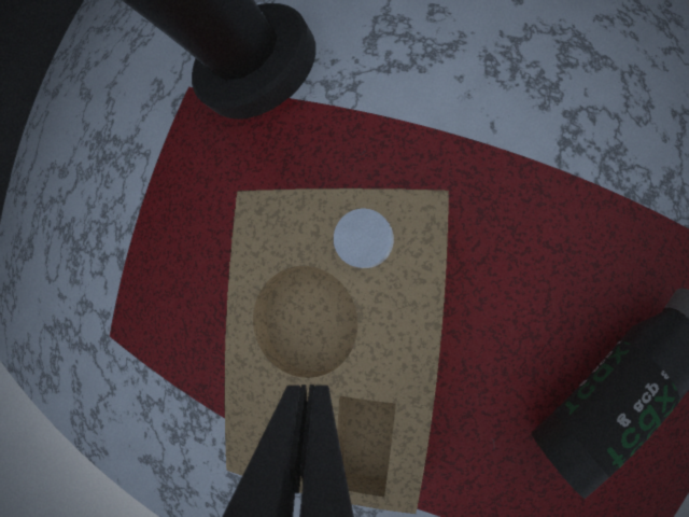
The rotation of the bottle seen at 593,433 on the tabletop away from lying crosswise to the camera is 44 degrees.
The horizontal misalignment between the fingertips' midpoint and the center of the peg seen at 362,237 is 5.5 cm.
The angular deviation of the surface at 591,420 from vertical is 43 degrees.
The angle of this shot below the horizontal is 74 degrees.
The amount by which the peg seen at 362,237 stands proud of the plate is 0.7 cm.
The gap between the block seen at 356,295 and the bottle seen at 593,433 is 5.1 cm.
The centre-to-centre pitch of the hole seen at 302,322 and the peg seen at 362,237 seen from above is 4.6 cm.
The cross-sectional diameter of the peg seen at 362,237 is 2.4 cm.
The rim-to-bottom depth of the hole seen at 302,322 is 1.3 cm.
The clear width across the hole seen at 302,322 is 5.1 cm.
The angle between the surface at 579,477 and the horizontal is 4 degrees.
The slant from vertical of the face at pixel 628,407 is 64 degrees.
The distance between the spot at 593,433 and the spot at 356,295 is 12.3 cm.
